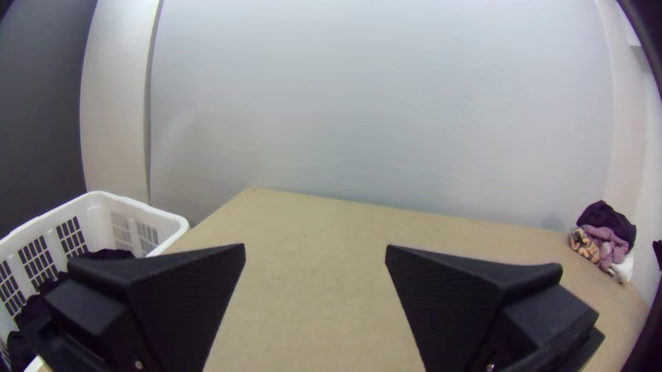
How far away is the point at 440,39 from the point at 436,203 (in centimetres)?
41.9

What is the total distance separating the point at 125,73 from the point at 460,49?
3.304ft

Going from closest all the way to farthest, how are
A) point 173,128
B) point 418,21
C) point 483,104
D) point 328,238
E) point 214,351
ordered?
point 214,351 → point 328,238 → point 418,21 → point 483,104 → point 173,128

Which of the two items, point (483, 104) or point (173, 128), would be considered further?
point (173, 128)

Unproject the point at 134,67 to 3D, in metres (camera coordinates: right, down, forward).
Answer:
(-0.587, -0.403, 0.530)

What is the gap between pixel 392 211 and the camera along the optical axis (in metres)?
0.457

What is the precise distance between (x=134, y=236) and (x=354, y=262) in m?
0.499

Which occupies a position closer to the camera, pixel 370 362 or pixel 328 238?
pixel 370 362

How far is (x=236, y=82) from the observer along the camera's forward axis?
20.45 inches

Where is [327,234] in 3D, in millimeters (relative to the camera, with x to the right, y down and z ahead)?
(21, 67, 359)

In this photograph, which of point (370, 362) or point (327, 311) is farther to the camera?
point (327, 311)

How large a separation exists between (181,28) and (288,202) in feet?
1.894

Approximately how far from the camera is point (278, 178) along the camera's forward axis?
59.1 centimetres

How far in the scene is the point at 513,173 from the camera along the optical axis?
50.5cm

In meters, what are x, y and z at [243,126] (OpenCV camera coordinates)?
(-0.176, -0.159, 0.557)

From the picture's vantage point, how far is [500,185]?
0.523 m

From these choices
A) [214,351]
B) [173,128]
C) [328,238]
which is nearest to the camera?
[214,351]

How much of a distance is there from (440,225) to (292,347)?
1.213 feet

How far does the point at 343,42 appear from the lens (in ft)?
1.515

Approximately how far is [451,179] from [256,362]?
1.904 ft

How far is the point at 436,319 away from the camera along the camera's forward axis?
6.4 centimetres

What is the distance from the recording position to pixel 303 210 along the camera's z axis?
0.423m

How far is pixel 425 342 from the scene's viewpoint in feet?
0.224
